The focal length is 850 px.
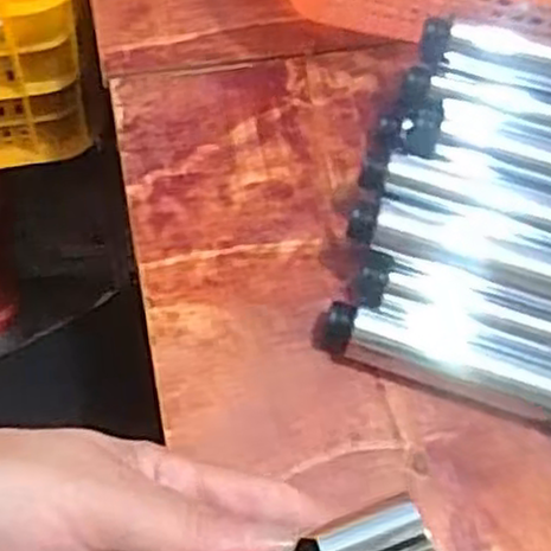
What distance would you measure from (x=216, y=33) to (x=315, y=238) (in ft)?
0.459

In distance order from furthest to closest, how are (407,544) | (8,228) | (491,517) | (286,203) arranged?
(8,228)
(286,203)
(491,517)
(407,544)

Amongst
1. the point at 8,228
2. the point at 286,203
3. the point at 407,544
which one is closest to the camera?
the point at 407,544

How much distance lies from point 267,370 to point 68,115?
346 mm

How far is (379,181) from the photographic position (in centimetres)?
40.1

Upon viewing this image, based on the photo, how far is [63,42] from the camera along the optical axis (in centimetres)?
57.5

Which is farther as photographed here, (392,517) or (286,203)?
(286,203)

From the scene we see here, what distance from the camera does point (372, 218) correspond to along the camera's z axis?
38.8 centimetres

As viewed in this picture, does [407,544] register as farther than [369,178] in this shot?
No

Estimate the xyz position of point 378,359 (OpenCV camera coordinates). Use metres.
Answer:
(0.046, 0.036, 0.395)

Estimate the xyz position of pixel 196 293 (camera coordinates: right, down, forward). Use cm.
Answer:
(-3.8, 0.8, 40.9)

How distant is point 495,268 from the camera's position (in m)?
0.402

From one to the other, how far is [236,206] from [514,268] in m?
0.136

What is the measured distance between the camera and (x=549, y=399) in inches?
15.66

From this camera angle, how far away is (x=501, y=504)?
386mm

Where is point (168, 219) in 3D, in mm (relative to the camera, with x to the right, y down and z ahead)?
(-54, -28, 424)

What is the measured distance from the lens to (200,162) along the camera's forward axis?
440mm

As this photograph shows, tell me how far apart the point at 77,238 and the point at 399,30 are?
29.21 inches

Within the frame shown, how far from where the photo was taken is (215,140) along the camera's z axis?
1.470 ft

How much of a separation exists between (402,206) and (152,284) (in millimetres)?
123

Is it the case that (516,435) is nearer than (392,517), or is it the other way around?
(392,517)

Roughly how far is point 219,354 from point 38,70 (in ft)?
0.995

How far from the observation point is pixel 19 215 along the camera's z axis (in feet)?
3.660
